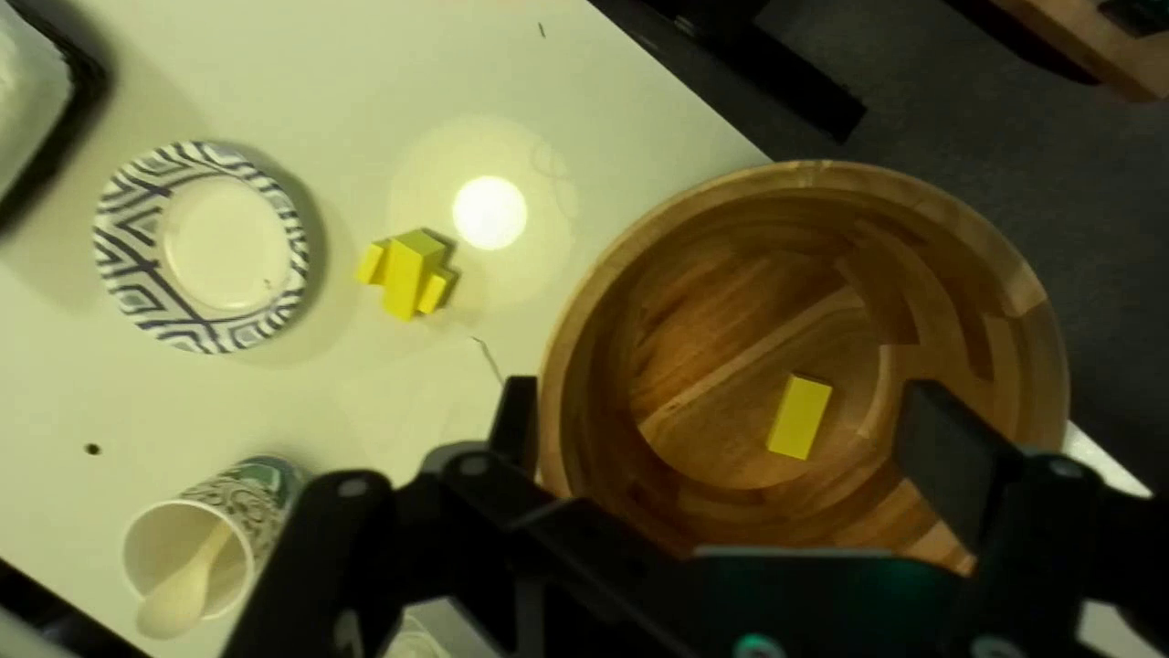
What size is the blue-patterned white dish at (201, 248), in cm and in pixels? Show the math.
True size ~ 14.8 cm
Opposite edges: (151, 150), (249, 347)
Size in pixels = sqrt((249 - 151)**2 + (347 - 150)**2) = 220 px
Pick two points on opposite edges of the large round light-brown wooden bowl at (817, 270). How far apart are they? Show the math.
True size ~ 28.5 cm
Opposite edges: (550, 345), (1067, 375)
Size in pixels = sqrt((1067 - 550)**2 + (375 - 345)**2) = 518 px
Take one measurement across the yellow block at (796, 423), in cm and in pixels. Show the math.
True size ~ 5.9 cm
Opposite edges: (786, 455), (811, 380)
Size in pixels = sqrt((811 - 786)**2 + (455 - 380)**2) = 79 px
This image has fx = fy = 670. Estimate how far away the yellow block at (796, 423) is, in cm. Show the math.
Depth = focal length * true size / size in pixels = 670 * 5.9 / 79 = 50.0 cm
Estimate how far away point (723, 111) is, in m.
1.21
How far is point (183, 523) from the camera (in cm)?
49.0
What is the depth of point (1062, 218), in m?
1.26
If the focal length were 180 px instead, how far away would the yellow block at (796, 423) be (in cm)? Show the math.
Depth = focal length * true size / size in pixels = 180 * 5.9 / 79 = 13.4 cm
